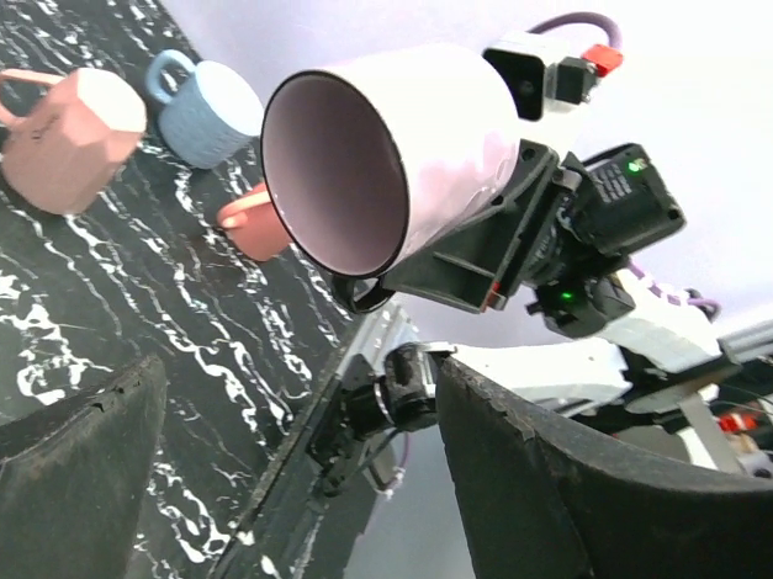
Q: Estimate the width of the mug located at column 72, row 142: is it below 200 millimeters?
A: yes
Q: Tell me: right or left, which way does the mug have to move to be centred across the width of the photo?
A: right
